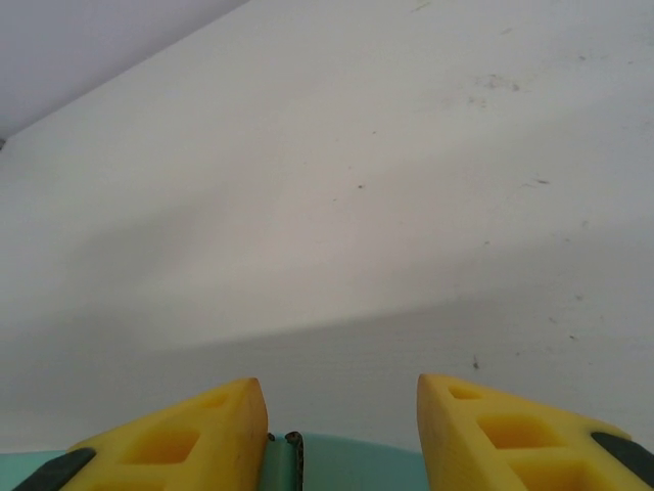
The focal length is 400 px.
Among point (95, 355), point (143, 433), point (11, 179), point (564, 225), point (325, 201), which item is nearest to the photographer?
point (143, 433)

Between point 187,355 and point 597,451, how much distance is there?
0.780 ft

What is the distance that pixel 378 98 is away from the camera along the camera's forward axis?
0.281m

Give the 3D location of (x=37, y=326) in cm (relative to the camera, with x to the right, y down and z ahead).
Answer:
(-26.2, 7.3, 35.5)

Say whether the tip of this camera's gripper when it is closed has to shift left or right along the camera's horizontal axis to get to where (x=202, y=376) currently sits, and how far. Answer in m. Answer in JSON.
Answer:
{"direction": "left", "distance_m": 0.077}

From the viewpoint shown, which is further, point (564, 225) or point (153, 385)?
point (153, 385)

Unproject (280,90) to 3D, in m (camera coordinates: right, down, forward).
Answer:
(-0.042, -0.134, 0.345)

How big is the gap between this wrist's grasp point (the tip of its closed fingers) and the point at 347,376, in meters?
0.108

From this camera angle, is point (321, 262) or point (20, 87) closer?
point (321, 262)

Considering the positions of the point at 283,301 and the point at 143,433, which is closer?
the point at 143,433

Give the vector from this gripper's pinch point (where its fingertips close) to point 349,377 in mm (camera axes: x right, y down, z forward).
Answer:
(9, 30, 103)

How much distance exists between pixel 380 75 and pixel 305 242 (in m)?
0.140

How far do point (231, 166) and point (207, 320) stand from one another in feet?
0.435

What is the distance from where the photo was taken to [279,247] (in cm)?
26.0

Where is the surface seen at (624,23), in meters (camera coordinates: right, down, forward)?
(0.160, -0.120, 0.215)

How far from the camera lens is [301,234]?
0.837 feet

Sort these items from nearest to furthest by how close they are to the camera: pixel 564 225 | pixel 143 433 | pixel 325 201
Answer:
pixel 143 433 < pixel 564 225 < pixel 325 201

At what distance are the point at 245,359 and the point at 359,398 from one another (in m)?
0.076

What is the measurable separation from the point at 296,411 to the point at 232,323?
73 mm

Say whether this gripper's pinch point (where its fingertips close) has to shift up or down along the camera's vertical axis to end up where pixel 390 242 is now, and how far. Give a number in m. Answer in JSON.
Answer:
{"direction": "up", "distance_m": 0.037}

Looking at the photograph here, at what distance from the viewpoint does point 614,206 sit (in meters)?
0.175

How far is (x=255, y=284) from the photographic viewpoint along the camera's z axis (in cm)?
25.4

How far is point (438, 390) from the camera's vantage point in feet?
0.264

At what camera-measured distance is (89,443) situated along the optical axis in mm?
68

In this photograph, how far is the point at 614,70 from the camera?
0.671 feet

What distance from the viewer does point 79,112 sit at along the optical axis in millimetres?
574
